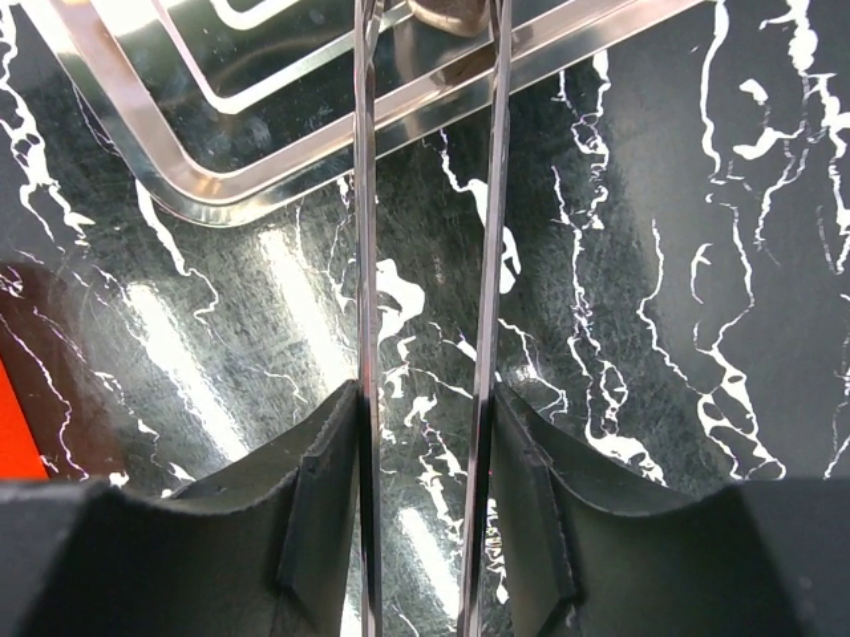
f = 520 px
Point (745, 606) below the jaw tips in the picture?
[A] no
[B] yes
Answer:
B
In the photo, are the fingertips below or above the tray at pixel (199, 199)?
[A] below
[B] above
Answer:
A
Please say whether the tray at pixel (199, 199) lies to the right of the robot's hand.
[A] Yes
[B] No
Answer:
B
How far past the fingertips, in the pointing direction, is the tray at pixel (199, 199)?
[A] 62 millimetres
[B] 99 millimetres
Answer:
B
